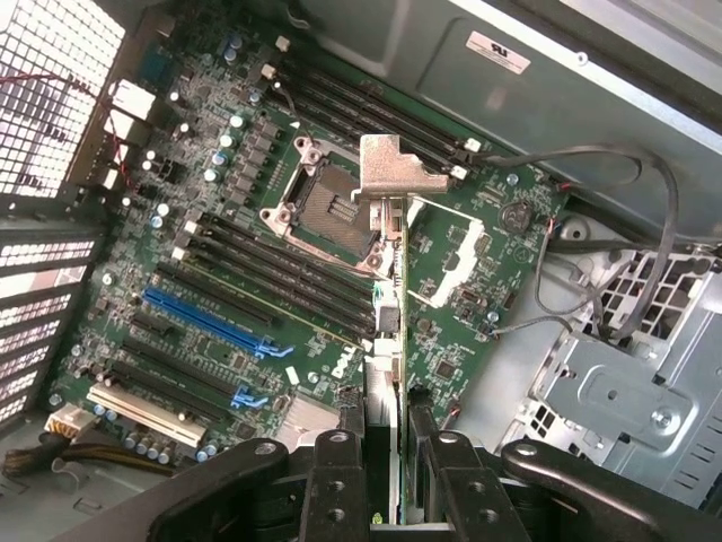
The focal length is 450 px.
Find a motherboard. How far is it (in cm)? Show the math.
Location: (229, 324)
Endpoints: (185, 457), (374, 79)
Apparent span = √((374 − 185)² + (457 − 79)²) = 423 px
Physical span ≈ 30.9 cm
Depth = focal length × physical span ÷ apparent span = 450 × 30.9 ÷ 423 = 32.9 cm
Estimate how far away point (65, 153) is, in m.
0.27
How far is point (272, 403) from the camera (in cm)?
33.3
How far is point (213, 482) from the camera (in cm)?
8.7
